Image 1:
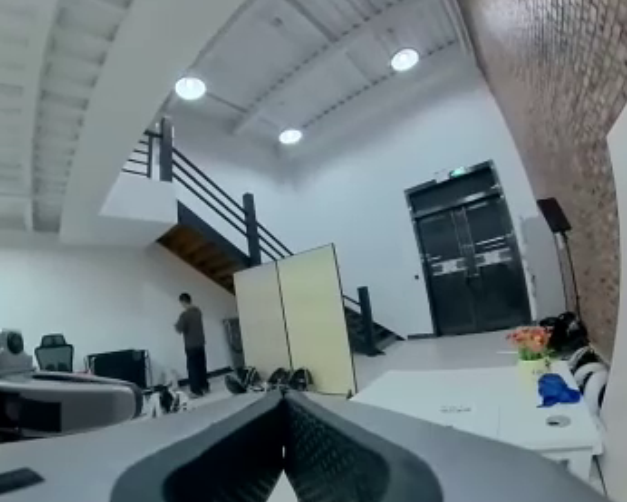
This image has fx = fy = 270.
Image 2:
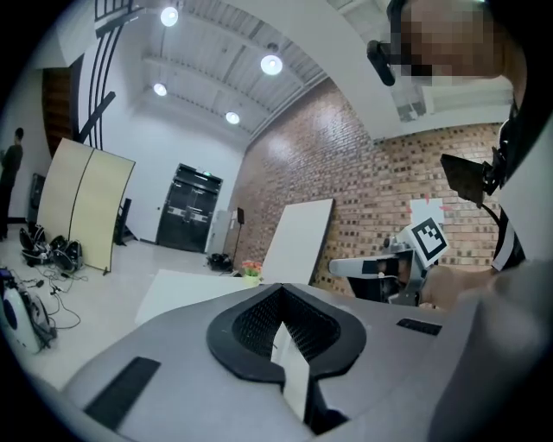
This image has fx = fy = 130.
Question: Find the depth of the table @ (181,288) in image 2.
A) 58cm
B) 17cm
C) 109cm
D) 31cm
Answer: A) 58cm

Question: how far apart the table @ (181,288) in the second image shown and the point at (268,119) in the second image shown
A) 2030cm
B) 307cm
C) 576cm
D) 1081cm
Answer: C) 576cm

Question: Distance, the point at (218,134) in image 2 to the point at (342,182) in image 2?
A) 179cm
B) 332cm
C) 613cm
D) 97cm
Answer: C) 613cm

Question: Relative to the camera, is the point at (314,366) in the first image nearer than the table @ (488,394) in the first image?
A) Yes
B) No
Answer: B) No

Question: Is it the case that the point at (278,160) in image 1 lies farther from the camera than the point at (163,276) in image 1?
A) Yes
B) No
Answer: A) Yes

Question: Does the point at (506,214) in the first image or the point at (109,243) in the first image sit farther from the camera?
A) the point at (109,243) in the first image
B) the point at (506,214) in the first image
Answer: B) the point at (506,214) in the first image

